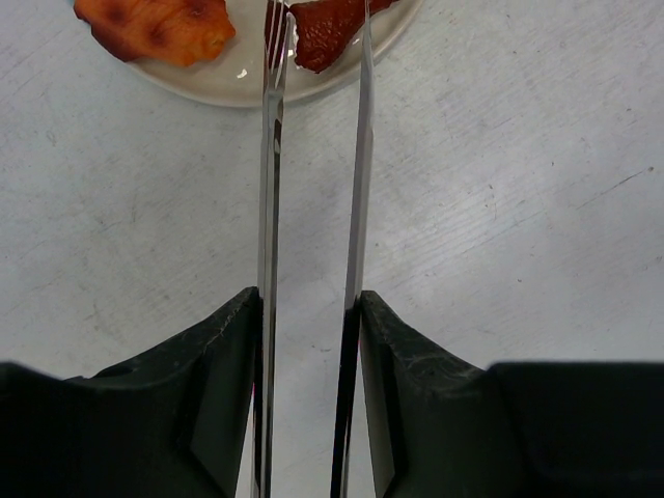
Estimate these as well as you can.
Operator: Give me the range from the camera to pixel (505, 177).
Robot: It's roughly 22.5 centimetres from the lens.
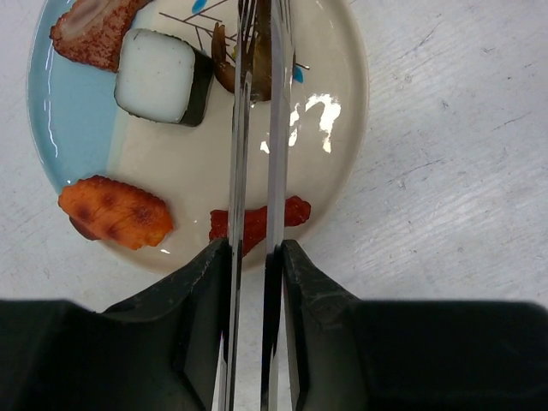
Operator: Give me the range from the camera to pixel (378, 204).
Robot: It's roughly 19.2 centimetres from the lens.
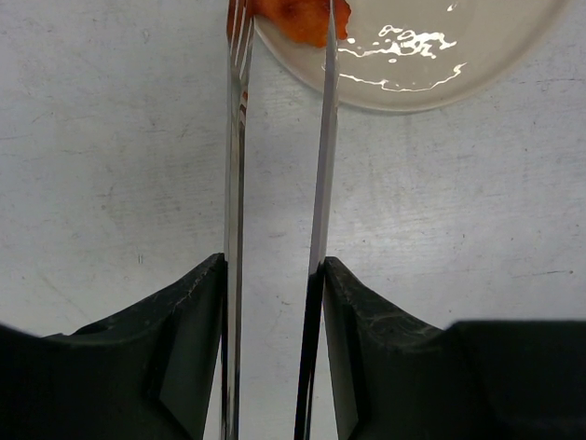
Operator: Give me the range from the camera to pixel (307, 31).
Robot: It's roughly 20.8 centimetres from the lens.
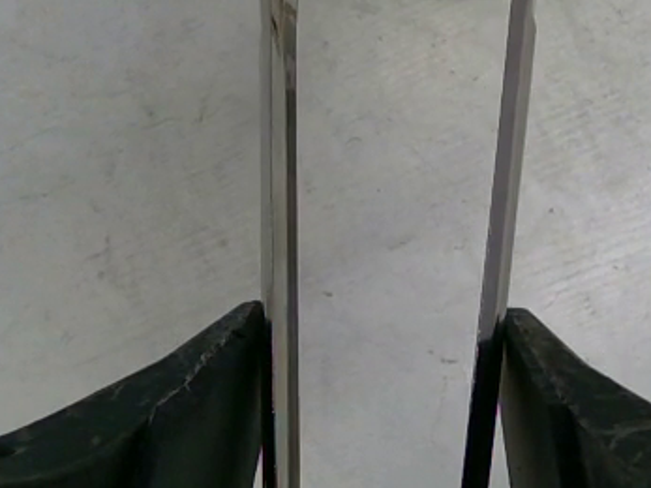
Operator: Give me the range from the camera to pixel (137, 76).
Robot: It's roughly 30.4 centimetres from the lens.
